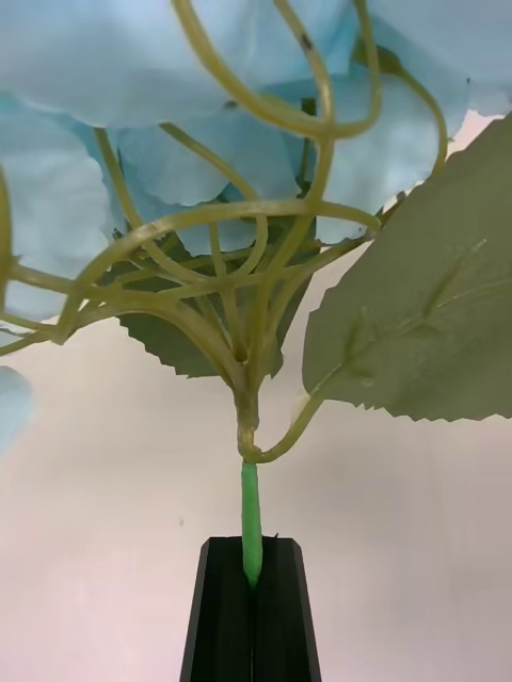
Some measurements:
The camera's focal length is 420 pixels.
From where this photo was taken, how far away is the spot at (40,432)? 231 millimeters
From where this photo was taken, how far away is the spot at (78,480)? 239 millimeters
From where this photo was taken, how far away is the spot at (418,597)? 289 millimeters
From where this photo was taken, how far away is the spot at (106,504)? 244 millimeters
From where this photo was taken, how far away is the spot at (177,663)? 272 millimeters
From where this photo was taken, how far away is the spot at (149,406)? 237 millimeters
